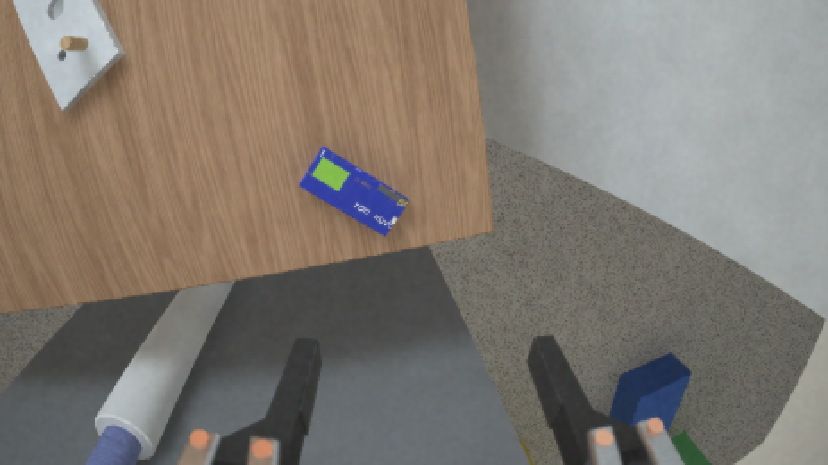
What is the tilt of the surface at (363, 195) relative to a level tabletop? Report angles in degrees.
around 0 deg
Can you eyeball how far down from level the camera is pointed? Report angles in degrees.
around 67 deg
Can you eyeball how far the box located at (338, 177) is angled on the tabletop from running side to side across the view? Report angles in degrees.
around 35 deg
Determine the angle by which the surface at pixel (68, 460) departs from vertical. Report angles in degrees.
around 0 deg
